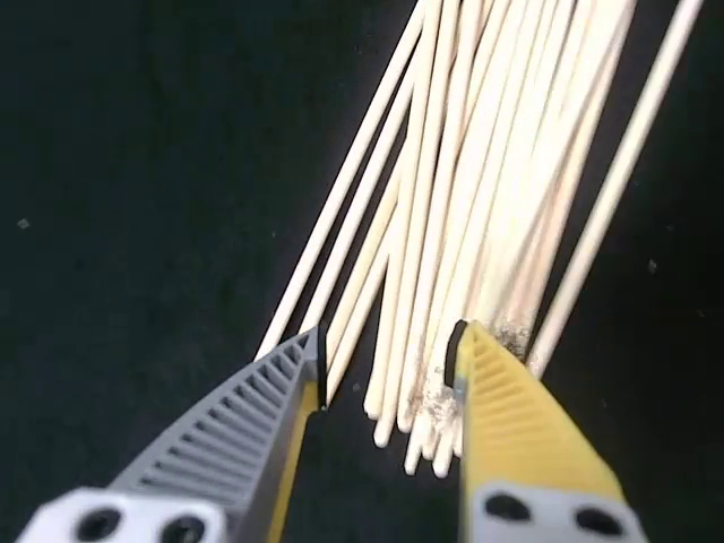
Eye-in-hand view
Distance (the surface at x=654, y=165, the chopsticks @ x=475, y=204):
6.1cm.
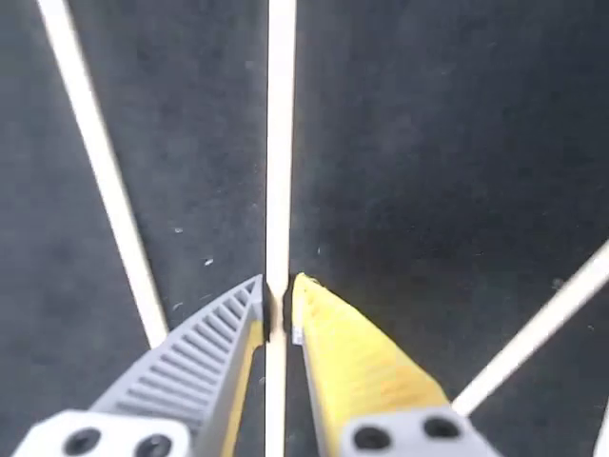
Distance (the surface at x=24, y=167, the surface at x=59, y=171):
1.3cm.
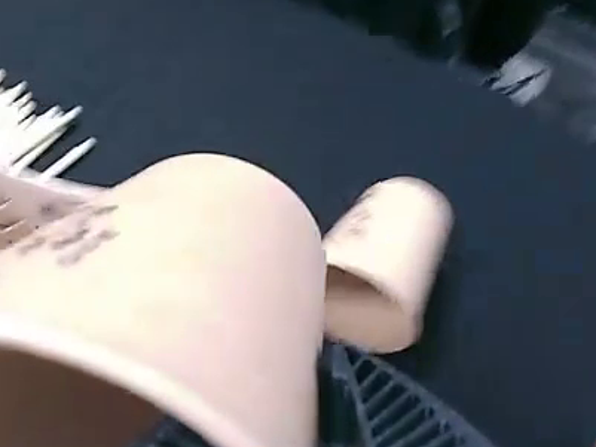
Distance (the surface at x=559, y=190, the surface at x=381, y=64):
17.1cm.
